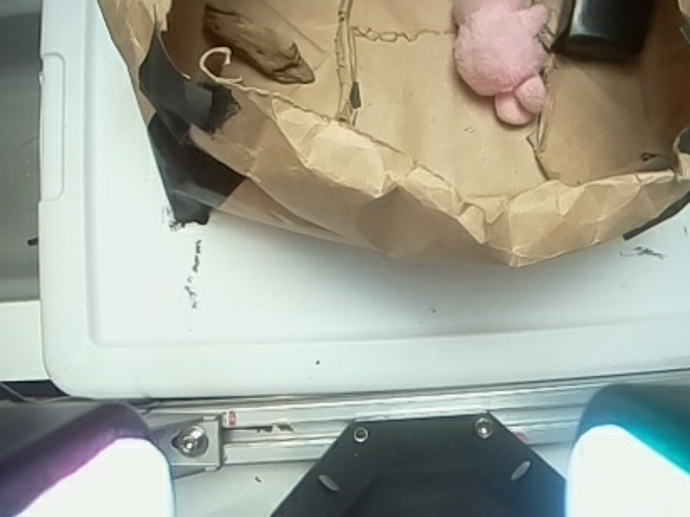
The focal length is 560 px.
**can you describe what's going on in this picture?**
a crumpled brown paper bag sits open on a white plastic surface, with a pink fuzzy toy, a piece of wood and a shiny black object inside. along the bottom there's a metal rail and a black bracket, with the gripper's two glowing fingertips at the lower corners.

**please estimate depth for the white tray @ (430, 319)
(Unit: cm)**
28.8 cm

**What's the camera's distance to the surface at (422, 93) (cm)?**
29.4 cm

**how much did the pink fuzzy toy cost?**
i can't tell its price from a photo.

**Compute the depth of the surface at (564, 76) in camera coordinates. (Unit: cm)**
28.9 cm

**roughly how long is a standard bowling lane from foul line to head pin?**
about 60 feet (18 m)

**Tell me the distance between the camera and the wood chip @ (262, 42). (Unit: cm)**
27.7 cm

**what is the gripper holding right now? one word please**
nothing

